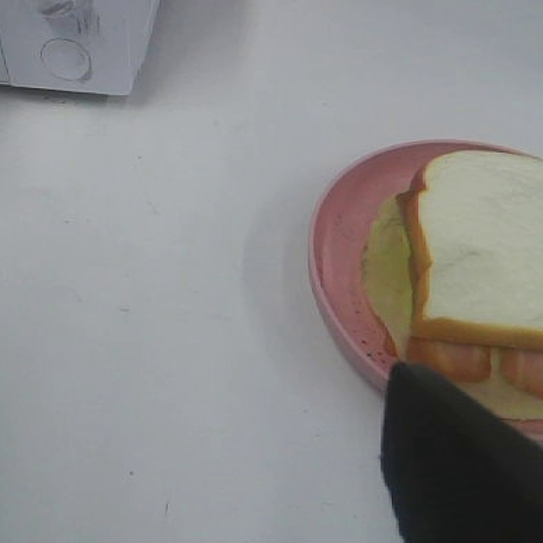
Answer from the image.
### Toward which side of the frame must the round button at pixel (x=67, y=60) be moved to get to the pink plate at pixel (x=347, y=207)? Choose left or right.
A. left
B. right
B

### So in this shot, is the pink plate at pixel (x=347, y=207) right or left of the microwave at pixel (x=21, y=4)?
A. left
B. right
B

### Given a 80 mm finger opening, is the round button narrow enough?
A. No
B. Yes
B

### Judging by the image, which way, down or up, should the round button go to reach the pink plate at pixel (x=347, y=207)?
A. up
B. down
B

### Please state whether the microwave at pixel (x=21, y=4) is down or up from the pink plate at pixel (x=347, y=207) in the image frame.
A. down
B. up
B

